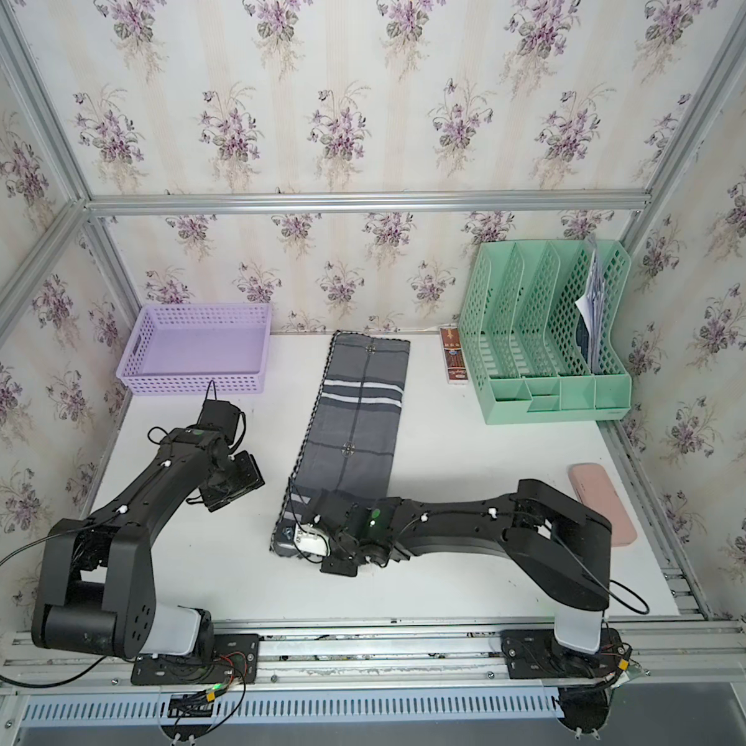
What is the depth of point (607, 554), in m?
0.49
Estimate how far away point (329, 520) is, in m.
0.67
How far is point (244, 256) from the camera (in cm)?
109.6
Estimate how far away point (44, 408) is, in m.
0.88
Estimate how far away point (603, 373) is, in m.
1.12
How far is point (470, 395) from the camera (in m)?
1.11
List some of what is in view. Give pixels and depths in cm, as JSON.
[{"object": "small brown box", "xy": [457, 370], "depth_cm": 114.4}, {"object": "green plastic file organizer", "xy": [545, 328], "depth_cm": 109.0}, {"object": "purple perforated plastic basket", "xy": [185, 344], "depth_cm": 123.5}, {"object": "white papers in organizer", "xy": [590, 308], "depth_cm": 93.8}]
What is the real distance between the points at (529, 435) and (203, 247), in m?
0.87
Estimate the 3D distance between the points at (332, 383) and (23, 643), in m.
0.76
